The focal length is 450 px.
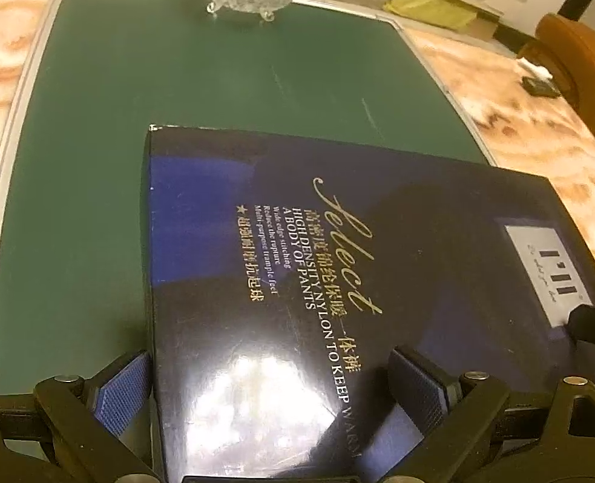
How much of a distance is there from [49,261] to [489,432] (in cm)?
30.1

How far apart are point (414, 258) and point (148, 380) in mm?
111

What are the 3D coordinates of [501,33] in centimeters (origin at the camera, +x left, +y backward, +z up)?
(-126.5, -236.9, 126.6)

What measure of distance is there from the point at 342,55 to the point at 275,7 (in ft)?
0.373

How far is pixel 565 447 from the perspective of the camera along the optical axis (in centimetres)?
6.3

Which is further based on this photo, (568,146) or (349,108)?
(568,146)

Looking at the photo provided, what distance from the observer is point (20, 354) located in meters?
0.246

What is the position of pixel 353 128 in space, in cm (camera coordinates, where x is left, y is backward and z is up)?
(-6.3, -49.1, 12.5)

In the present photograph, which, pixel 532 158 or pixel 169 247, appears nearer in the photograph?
pixel 169 247

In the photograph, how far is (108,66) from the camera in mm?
429

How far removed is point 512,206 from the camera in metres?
0.225

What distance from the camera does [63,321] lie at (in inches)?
10.60

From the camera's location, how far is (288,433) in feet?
0.404

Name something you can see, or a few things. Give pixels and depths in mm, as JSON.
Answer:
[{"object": "flat dark blue box", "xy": [319, 274], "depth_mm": 159}, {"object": "green board", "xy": [138, 86], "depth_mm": 422}]

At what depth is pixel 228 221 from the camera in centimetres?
16.1

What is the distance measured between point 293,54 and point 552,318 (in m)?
0.470

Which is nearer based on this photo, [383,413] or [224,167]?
[383,413]

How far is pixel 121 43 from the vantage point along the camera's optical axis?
460mm
